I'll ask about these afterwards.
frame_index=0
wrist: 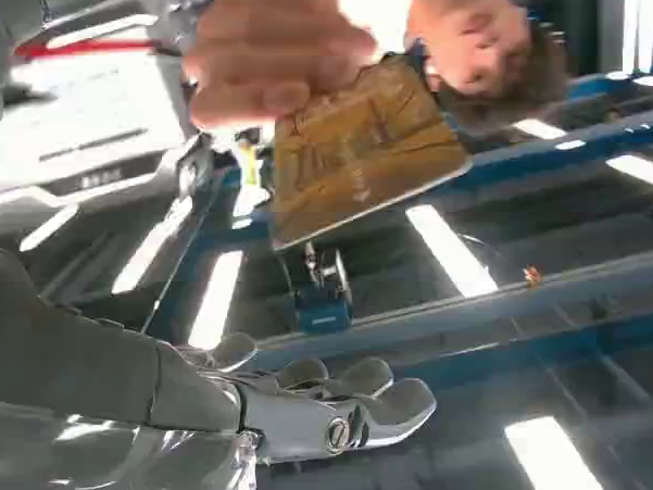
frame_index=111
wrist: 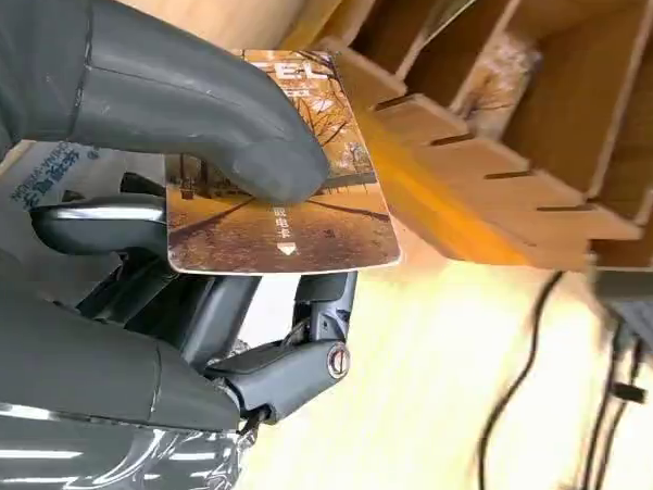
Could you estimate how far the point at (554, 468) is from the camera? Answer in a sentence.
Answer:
It's 36 cm away.
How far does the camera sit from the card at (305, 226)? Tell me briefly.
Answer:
Estimated at 12 cm.
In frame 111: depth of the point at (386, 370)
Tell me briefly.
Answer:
Depth: 26 cm.
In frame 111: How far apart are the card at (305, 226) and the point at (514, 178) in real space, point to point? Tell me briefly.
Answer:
Somewhere around 10 cm.
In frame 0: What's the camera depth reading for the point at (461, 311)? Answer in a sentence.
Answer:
It's roughly 247 cm from the lens.
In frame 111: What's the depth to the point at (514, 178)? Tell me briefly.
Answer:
About 18 cm.
